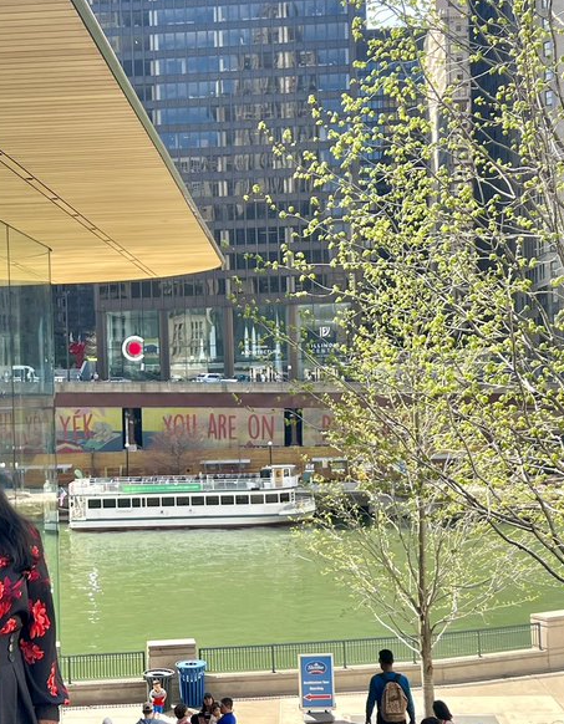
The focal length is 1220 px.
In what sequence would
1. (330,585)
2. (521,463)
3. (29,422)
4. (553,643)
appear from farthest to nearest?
(330,585)
(553,643)
(29,422)
(521,463)

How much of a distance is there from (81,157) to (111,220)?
4389 mm

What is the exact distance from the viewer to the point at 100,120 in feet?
31.2

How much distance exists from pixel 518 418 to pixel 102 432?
6037cm

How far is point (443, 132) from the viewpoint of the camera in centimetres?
888

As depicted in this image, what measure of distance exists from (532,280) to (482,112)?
1.34 metres

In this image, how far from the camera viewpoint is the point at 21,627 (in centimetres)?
364

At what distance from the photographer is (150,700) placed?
17.7 metres

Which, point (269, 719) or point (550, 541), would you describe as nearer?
point (550, 541)

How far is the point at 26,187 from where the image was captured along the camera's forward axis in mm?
12800

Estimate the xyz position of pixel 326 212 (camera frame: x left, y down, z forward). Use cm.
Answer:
(-38, -127, 1030)

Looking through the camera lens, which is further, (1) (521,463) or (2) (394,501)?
(2) (394,501)

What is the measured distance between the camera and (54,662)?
3643 millimetres

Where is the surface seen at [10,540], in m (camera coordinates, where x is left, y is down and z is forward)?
(0.82, 0.54, 3.65)

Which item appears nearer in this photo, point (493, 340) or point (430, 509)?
point (493, 340)

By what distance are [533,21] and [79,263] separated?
1400 centimetres

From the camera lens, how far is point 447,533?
21.1m

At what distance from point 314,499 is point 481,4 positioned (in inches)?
1441

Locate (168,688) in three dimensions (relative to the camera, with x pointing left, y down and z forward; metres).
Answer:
(1.87, 5.36, 20.10)

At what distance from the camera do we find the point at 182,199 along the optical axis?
1398 cm

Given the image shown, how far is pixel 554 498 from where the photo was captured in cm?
829

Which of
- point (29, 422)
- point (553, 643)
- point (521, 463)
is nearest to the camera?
point (521, 463)

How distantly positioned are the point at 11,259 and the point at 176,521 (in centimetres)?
3517
